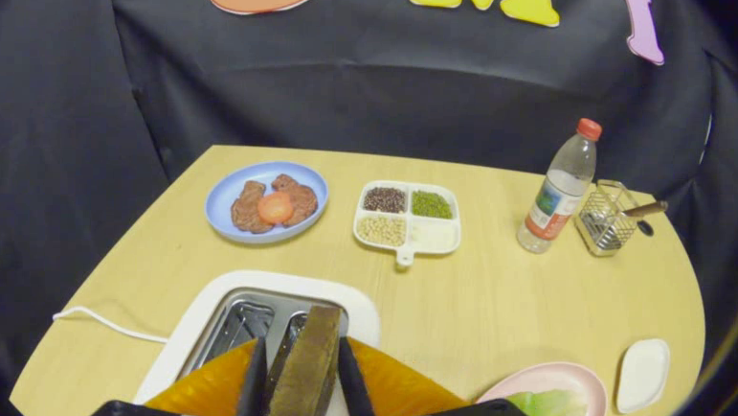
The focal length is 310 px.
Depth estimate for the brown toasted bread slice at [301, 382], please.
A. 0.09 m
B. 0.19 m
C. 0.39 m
A.

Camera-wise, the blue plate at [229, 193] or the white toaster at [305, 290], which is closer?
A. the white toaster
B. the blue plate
A.

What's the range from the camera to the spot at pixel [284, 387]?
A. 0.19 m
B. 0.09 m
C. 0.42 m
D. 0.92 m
B.

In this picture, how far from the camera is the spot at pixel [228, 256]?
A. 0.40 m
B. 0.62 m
A.

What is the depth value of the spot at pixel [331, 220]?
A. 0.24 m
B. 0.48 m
B.

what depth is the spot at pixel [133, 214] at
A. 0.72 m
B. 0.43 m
A.

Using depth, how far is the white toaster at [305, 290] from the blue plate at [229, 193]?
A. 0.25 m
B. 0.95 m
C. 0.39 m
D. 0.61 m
C.

